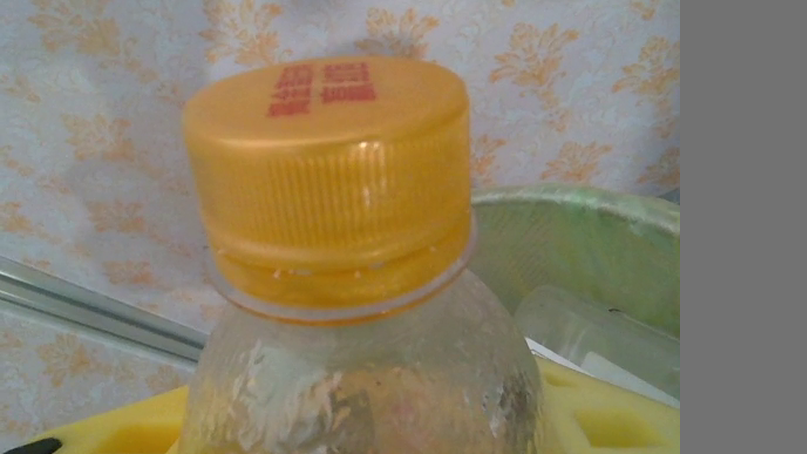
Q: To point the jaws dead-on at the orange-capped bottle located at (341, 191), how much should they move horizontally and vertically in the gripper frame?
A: left 5 mm, up 49 mm
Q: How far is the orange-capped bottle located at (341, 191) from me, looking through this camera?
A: approximately 59 mm
